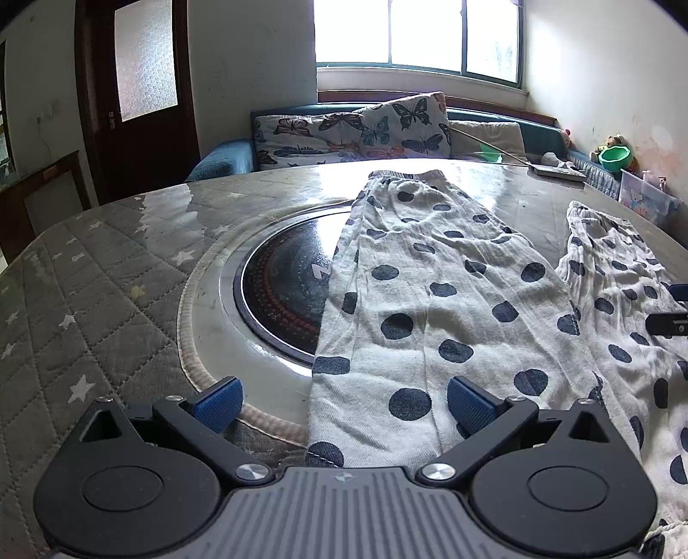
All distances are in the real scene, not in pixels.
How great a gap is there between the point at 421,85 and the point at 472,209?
243.3 cm

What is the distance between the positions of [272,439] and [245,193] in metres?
0.341

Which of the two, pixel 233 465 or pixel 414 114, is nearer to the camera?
pixel 233 465

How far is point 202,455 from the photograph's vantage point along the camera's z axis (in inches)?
2.51

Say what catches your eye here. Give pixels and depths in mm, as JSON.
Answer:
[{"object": "worktop", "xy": [108, 275], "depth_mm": 240}]

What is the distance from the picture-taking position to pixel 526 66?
198.9cm

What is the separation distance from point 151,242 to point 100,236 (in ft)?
0.392

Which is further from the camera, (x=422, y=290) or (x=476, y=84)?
(x=476, y=84)

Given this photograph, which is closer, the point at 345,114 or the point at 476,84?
the point at 345,114

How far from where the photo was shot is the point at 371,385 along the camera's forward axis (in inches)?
5.50

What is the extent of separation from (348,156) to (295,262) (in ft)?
4.660

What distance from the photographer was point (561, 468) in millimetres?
51

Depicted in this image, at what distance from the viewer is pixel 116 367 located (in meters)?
0.156

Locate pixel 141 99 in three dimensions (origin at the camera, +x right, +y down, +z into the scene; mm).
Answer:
(-1443, -1422, 1568)

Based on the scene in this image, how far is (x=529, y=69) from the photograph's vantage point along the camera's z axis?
197.7 cm

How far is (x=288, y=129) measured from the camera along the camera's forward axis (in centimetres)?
146.2

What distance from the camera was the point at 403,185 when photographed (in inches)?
14.02

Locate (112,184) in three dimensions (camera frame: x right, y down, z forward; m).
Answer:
(-1.658, -0.832, 1.717)
